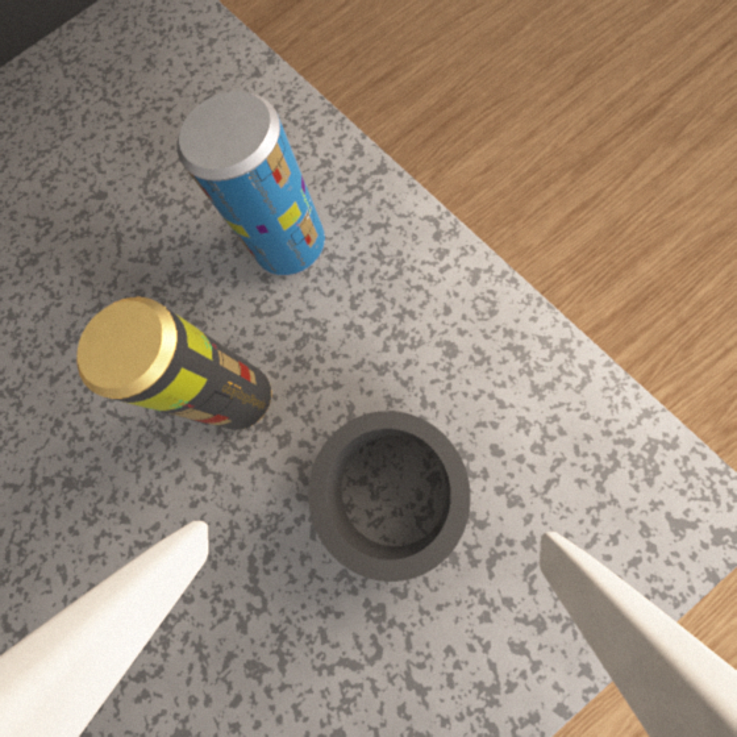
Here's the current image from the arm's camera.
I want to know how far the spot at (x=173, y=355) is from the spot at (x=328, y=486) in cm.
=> 12 cm
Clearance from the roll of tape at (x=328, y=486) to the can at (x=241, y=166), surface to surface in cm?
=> 15 cm
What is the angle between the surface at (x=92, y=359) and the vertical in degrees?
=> 90 degrees
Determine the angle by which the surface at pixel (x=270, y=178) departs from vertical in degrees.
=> 0 degrees
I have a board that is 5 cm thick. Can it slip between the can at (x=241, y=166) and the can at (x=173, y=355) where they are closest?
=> yes
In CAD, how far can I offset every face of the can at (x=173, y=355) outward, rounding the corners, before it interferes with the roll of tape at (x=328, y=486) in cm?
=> 6 cm
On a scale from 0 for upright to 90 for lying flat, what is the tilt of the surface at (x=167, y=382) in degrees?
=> 0 degrees
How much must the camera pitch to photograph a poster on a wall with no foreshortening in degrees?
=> 72 degrees
